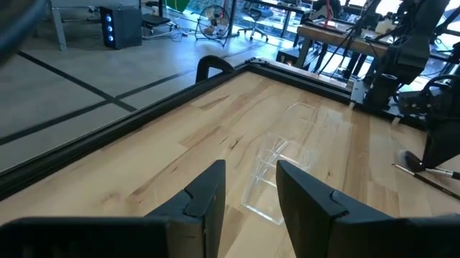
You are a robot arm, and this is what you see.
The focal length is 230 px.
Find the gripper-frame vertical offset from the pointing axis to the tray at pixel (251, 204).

down 13.3 cm

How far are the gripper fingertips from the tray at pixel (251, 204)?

20.0 cm

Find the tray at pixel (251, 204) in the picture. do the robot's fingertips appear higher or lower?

higher

